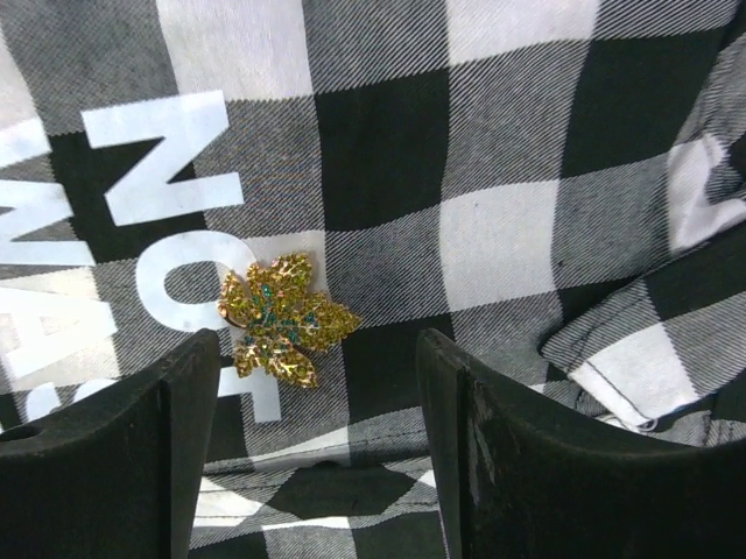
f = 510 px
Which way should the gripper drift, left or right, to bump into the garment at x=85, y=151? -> left
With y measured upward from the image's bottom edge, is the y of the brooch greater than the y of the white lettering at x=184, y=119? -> no
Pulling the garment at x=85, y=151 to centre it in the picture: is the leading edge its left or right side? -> right
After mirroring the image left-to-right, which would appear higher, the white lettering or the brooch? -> the white lettering
